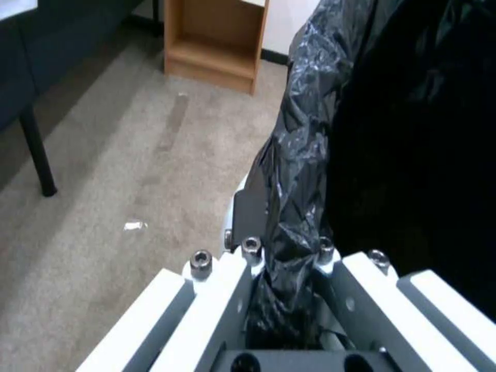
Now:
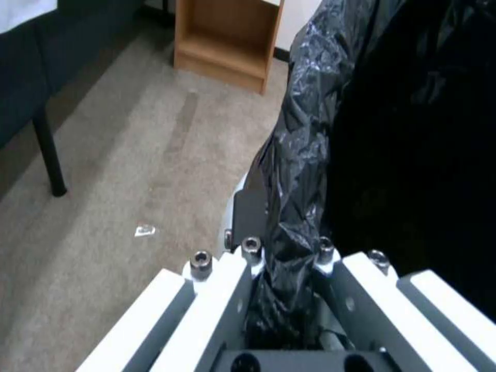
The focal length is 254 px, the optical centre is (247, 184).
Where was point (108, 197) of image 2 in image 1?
[97, 196]
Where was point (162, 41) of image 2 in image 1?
[153, 49]
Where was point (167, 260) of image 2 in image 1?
[155, 252]
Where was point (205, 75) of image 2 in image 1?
[195, 79]
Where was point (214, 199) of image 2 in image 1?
[203, 193]
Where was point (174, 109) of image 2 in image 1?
[164, 111]
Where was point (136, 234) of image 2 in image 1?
[125, 229]
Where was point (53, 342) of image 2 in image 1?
[42, 332]
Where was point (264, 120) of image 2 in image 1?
[253, 118]
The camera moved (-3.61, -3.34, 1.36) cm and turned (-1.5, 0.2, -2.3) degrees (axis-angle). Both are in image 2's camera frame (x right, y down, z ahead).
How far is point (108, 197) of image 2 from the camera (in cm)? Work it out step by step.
In image 1: (97, 196)
Lens distortion: small
With the camera's turn undone = (97, 196) rotated by (1.5, -0.2, 2.3) degrees = (96, 183)
Disparity in y = 183 − 197 = -14 px
Pixels from centre = 183 − 184 = -1 px
Depth = (focal length × move down − pixels from centre × move ahead) / disparity = (254 × (-3.34) − (-1) × 1.36) / (-14) = (-848.36 − (-1.36)) / (-14) = -847 / (-14) = 60.5 cm
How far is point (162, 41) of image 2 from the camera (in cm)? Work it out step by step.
In image 1: (153, 49)
Lens distortion: small, but non-square pixels can throw off triangulation
Depth by eye ≈ 117.6 cm
